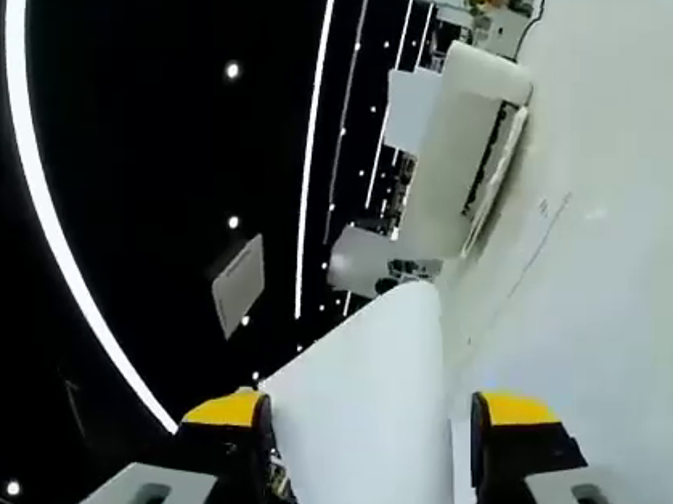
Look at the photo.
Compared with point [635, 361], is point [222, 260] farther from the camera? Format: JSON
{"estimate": true}
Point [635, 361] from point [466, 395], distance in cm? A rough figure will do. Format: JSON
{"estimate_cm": 26}
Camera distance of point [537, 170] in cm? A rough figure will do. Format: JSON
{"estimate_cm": 33}
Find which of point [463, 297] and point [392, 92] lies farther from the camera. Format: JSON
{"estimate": "point [392, 92]"}
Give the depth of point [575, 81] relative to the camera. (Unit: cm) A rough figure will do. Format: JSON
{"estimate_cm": 25}
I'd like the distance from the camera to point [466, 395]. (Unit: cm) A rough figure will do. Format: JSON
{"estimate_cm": 33}
